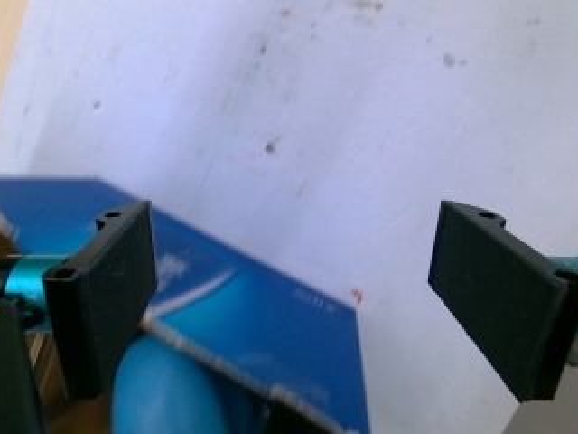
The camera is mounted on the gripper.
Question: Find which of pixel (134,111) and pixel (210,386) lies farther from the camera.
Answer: pixel (134,111)

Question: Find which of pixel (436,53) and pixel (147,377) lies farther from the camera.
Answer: pixel (436,53)

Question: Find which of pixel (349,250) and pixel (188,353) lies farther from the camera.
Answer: pixel (349,250)

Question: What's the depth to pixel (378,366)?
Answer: about 0.320 m

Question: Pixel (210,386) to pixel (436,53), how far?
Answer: about 0.270 m

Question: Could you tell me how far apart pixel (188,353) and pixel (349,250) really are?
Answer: about 0.174 m

